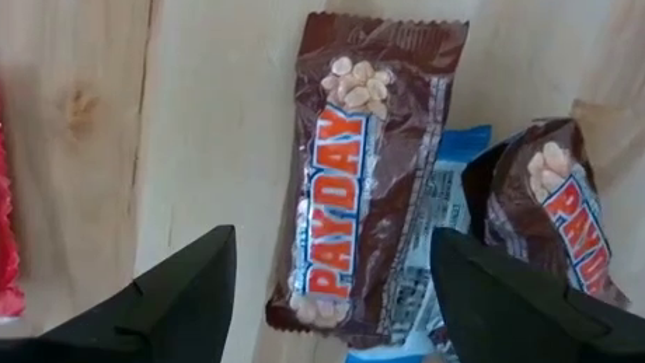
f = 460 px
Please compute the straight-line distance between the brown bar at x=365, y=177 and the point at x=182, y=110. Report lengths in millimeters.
I get 55 mm.
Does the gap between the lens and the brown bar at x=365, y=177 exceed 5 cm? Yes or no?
Yes
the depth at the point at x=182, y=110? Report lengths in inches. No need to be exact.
5 in or so.
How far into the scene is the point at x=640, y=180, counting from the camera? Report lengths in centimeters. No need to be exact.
17 cm, roughly.
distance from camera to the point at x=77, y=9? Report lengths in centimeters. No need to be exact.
Its depth is about 11 cm.
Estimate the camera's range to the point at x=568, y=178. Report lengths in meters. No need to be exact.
Close to 0.14 m.
